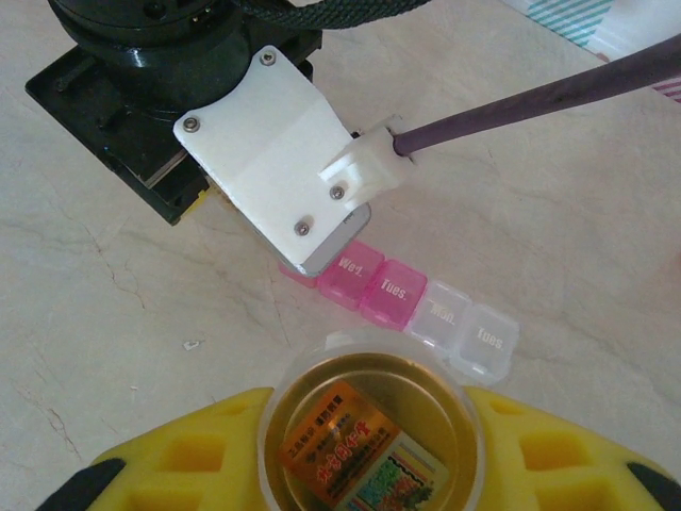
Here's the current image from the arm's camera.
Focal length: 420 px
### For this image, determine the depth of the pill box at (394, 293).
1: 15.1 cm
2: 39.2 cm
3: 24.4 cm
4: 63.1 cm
3

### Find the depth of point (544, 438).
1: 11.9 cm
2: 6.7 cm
2

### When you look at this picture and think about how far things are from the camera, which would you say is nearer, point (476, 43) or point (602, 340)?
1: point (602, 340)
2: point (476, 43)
1

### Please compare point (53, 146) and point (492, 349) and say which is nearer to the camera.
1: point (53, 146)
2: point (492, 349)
2

